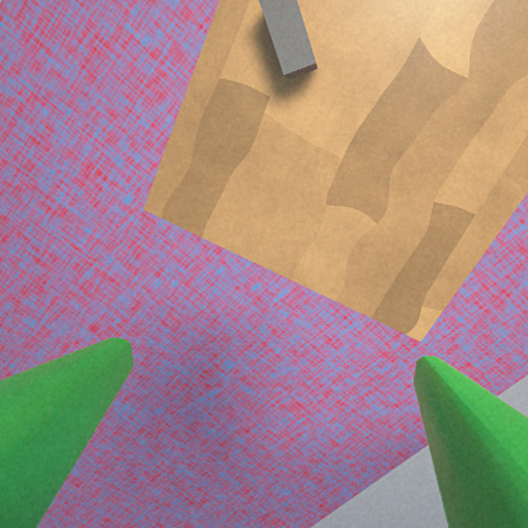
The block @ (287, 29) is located 292 mm from the end effector's fingertips.
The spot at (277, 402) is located 430 mm from the end effector's fingertips.
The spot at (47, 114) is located 413 mm from the end effector's fingertips.
